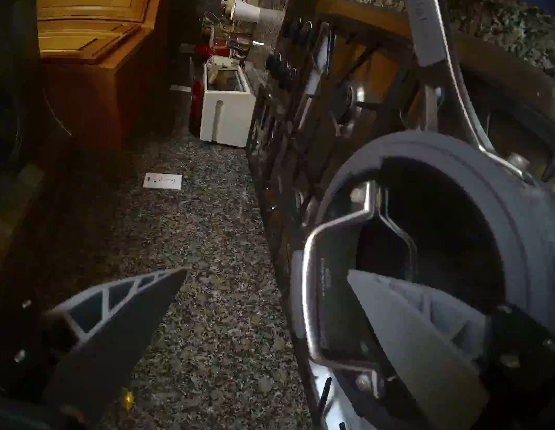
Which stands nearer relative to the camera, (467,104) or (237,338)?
(467,104)

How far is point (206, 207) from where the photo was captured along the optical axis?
2.373 feet

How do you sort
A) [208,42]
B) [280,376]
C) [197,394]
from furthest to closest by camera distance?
[208,42] > [280,376] > [197,394]

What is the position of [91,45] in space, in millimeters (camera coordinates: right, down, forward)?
(-599, -546, 657)

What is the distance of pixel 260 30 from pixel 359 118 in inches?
33.84

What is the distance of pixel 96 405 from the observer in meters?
0.06

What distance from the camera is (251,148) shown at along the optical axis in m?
0.81

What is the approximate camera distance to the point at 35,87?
52.0 cm

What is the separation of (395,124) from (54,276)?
26.11 inches

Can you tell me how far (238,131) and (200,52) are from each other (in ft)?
3.51

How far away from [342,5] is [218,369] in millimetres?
685

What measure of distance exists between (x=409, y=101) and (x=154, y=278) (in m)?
0.26

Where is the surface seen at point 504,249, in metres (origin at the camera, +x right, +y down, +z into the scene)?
(0.071, 0.011, 0.070)

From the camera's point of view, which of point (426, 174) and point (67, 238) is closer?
point (426, 174)

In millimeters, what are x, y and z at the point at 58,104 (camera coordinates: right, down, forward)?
(-661, -330, 624)

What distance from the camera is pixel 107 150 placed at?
0.77 m

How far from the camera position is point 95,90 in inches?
24.93

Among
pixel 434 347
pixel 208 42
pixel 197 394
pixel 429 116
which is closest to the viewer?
pixel 434 347

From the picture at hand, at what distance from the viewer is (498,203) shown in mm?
73

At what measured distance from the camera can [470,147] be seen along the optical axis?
0.09m

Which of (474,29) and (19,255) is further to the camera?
(19,255)

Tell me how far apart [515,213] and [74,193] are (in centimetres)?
83.0

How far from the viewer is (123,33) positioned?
83.1 cm
